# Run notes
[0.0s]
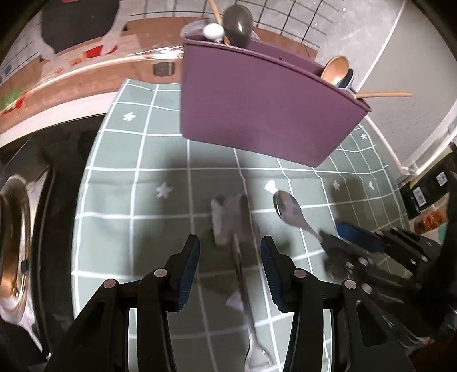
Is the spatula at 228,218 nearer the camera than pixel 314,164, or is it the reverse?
the spatula at 228,218
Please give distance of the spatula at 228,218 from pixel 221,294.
62mm
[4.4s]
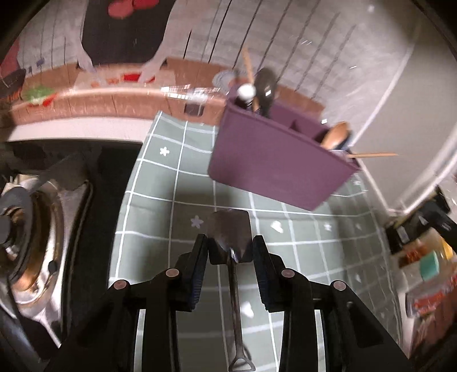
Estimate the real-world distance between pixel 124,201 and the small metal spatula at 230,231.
125mm
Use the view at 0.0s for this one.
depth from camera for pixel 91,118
162mm
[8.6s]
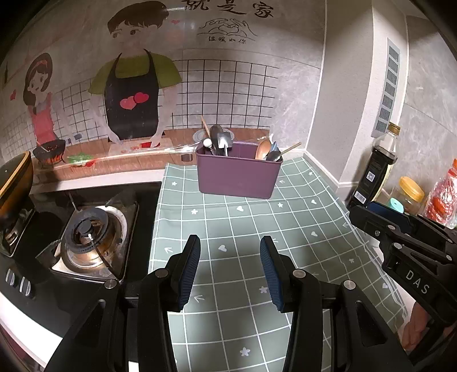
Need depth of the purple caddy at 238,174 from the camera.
386mm
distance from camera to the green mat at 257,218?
372mm
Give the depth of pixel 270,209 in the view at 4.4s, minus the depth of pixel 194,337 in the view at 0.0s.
138mm
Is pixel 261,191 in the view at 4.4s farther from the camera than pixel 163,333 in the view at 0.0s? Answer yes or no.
yes
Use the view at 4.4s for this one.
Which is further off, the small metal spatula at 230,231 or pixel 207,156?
pixel 207,156
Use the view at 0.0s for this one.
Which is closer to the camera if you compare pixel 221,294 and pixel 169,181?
pixel 221,294
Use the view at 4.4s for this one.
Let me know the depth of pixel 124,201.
167mm
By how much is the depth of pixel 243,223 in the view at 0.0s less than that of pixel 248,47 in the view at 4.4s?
57mm
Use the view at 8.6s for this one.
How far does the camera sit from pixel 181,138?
470mm
